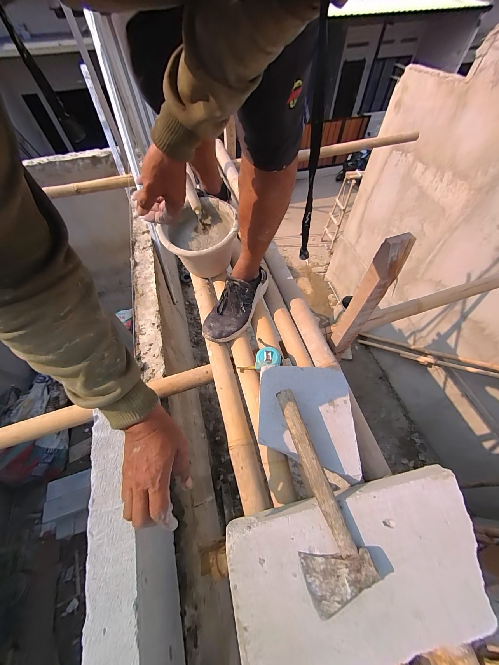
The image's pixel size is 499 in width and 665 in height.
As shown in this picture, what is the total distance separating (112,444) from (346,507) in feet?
1.44

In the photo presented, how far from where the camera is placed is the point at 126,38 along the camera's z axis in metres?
0.45

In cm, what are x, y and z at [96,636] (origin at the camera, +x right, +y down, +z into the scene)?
(-20.8, 41.5, 32.2)

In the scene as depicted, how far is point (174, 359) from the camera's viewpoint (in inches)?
36.15

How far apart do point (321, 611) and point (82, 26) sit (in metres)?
2.26

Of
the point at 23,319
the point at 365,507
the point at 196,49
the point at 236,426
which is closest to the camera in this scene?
the point at 23,319

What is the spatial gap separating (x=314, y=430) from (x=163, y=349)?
563mm

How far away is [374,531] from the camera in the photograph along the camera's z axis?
39.9cm

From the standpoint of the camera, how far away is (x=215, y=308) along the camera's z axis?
2.279ft

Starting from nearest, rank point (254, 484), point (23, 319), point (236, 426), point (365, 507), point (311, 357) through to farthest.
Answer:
1. point (23, 319)
2. point (365, 507)
3. point (254, 484)
4. point (236, 426)
5. point (311, 357)

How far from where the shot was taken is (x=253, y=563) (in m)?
0.38

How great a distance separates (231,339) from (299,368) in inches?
8.66

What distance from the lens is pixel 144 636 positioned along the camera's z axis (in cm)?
33.3

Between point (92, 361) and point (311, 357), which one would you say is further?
point (311, 357)

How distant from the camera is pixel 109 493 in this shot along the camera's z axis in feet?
1.32

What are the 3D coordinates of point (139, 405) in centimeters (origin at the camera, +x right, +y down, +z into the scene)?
(-15.5, 10.3, 33.3)

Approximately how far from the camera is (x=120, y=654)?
313 mm

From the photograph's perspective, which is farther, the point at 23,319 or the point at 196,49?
the point at 196,49

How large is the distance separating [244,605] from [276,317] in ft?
1.98

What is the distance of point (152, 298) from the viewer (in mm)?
939

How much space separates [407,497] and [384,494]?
4.0cm

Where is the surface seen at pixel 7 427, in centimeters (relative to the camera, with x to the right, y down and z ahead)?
(-64.3, 25.3, 62.8)

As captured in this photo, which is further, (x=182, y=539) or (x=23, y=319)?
(x=182, y=539)
